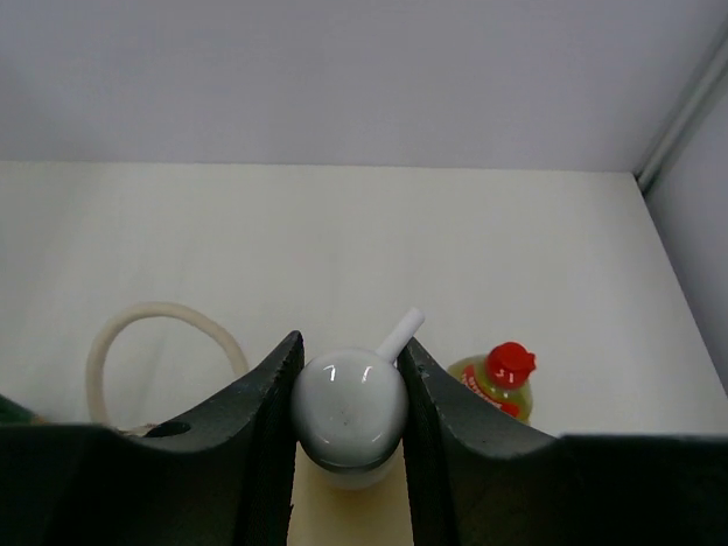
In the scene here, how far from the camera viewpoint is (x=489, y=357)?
1.032 ft

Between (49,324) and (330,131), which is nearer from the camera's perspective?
(49,324)

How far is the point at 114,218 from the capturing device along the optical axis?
0.663 m

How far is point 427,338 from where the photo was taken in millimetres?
539

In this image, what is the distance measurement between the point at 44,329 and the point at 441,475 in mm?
629

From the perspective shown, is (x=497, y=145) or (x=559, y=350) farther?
(x=497, y=145)

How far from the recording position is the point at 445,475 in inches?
2.82

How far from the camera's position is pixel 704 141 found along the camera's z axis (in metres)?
0.583

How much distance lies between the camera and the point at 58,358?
0.531 meters

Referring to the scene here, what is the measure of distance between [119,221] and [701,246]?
794 mm

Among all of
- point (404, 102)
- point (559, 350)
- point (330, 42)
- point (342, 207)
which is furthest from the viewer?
point (342, 207)

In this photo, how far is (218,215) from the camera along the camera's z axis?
66.4cm

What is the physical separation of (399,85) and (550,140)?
0.784ft

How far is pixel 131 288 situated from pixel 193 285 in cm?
8.1

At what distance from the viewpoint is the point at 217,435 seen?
6.9 cm

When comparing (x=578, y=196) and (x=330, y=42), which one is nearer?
(x=330, y=42)

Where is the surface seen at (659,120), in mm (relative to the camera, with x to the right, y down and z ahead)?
(410, -211, 630)

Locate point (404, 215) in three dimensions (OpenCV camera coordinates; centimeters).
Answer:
(5.7, -8.3, 65.6)

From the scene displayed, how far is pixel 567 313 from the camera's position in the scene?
21.95 inches

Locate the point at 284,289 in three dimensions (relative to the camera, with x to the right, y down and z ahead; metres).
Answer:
(-0.102, 0.022, 0.584)

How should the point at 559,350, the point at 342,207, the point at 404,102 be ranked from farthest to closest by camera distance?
the point at 342,207 > the point at 404,102 > the point at 559,350

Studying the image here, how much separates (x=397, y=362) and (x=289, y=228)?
1.738ft

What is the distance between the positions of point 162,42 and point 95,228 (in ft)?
0.902
